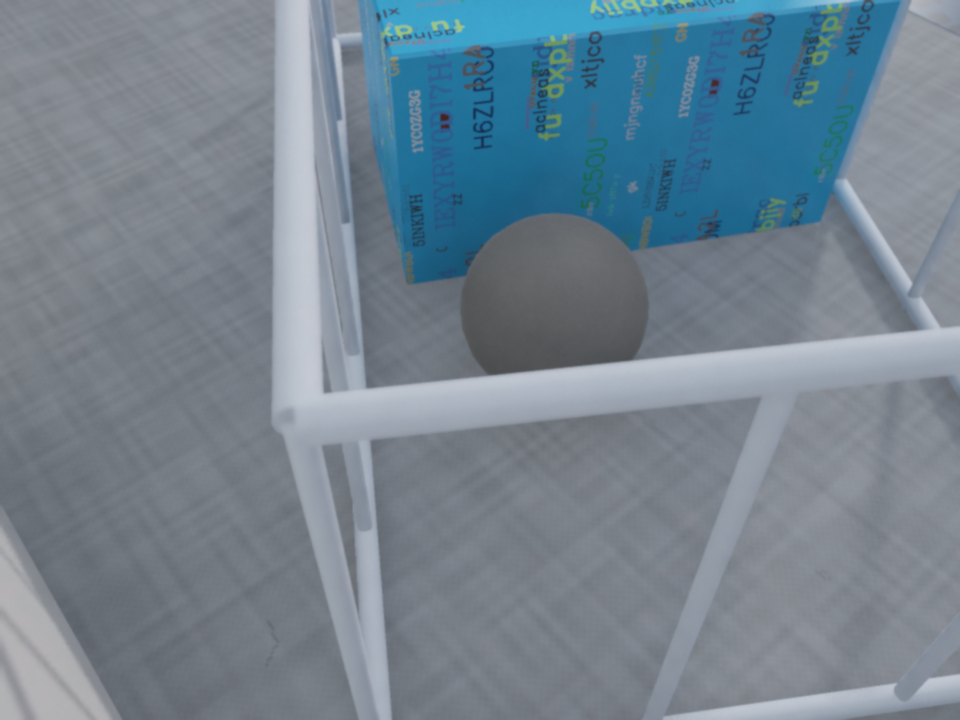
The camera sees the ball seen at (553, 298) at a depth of eight inches.
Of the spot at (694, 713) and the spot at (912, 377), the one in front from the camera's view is the spot at (912, 377).
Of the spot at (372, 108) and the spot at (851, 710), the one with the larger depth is the spot at (372, 108).
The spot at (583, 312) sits eight inches from the camera.
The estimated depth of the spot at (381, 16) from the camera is eight inches.
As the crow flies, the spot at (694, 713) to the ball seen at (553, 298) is three inches.
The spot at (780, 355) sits four inches from the camera.
